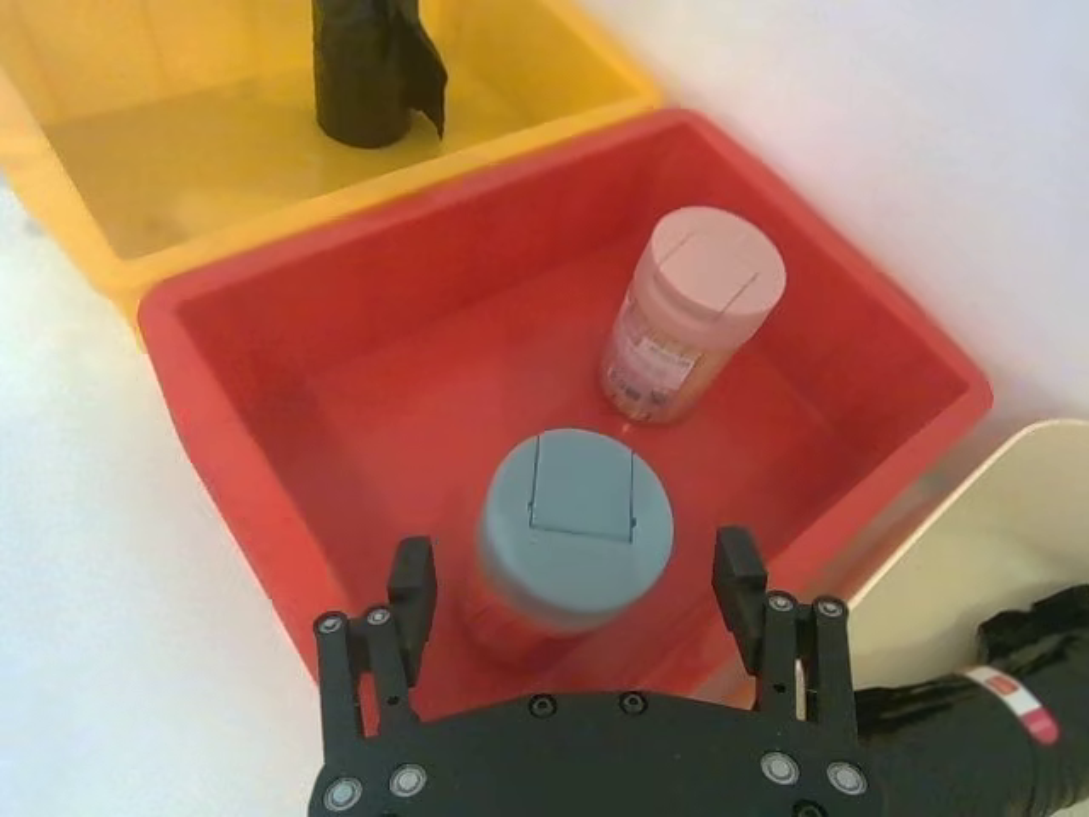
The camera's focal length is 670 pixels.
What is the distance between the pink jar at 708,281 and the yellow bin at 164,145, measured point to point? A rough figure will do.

around 260 millimeters

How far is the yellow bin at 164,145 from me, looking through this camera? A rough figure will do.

around 308 millimeters

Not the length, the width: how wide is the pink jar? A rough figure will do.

around 44 millimeters

